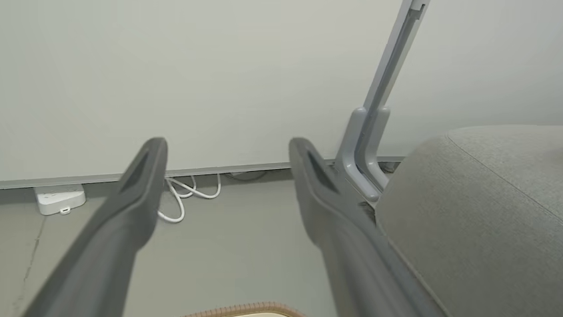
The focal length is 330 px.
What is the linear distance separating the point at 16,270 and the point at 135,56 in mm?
439

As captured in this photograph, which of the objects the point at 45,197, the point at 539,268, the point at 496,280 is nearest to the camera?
the point at 539,268

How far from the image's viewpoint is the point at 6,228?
0.593m

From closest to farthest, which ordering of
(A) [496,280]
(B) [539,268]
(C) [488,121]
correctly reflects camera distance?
(B) [539,268] → (A) [496,280] → (C) [488,121]

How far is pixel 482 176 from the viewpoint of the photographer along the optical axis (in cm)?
51.7

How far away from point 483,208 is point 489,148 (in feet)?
0.348

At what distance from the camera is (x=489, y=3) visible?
803mm

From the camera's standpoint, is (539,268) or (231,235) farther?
(231,235)

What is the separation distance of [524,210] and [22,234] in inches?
32.94

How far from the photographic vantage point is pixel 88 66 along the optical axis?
20.78 inches

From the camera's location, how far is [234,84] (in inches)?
26.22

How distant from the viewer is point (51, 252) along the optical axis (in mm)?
583

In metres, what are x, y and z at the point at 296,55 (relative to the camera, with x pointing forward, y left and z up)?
(0.687, -0.032, 0.219)

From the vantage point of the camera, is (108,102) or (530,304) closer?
(530,304)

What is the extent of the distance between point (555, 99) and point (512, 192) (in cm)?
94.3

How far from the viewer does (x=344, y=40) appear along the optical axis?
713 mm

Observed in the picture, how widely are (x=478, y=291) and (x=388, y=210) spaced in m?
0.201

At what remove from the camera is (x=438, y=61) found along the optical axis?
33.88 inches

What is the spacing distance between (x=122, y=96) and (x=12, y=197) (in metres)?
0.363

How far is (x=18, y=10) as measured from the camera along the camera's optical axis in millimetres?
433

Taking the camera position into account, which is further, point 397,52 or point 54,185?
point 397,52

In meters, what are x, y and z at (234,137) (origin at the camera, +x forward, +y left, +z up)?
(0.753, 0.107, 0.049)

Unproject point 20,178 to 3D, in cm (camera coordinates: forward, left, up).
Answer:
(59.8, 52.5, -4.4)
